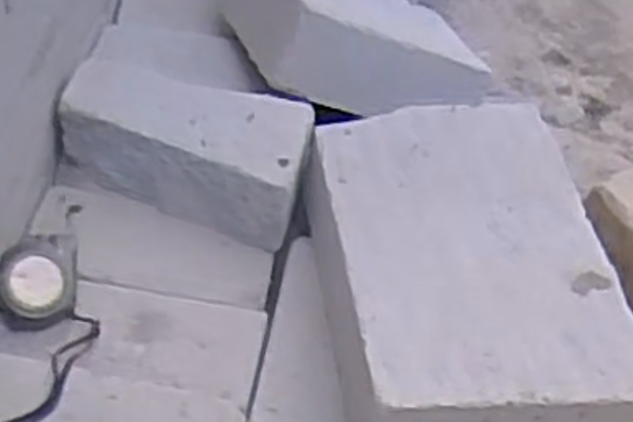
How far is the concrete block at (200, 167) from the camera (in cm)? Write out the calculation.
Opposite edges: (58, 122), (298, 181)
Real size ~ 20.7 cm
Apparent size = sqrt((298 - 58)**2 + (181 - 122)**2) = 247 px
Focal length ~ 1050 px
Depth = focal length * real size / apparent size = 1050 * 20.7 / 247 = 88.0 cm
